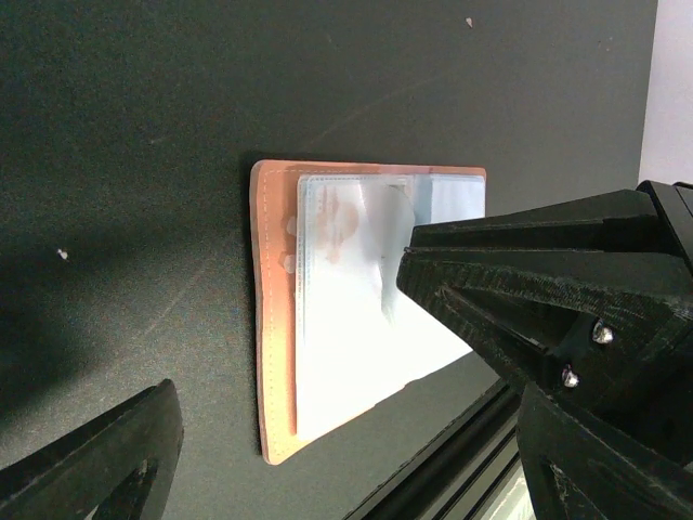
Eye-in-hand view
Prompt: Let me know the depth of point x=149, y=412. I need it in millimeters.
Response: about 80 mm

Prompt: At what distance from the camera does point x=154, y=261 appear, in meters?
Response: about 0.113 m

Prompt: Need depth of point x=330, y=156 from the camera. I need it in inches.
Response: about 6.1 in

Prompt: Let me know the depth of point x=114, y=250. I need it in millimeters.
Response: about 105 mm

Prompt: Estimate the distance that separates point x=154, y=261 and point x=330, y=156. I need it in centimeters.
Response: about 7.3 cm

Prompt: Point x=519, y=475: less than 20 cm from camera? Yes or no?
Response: no

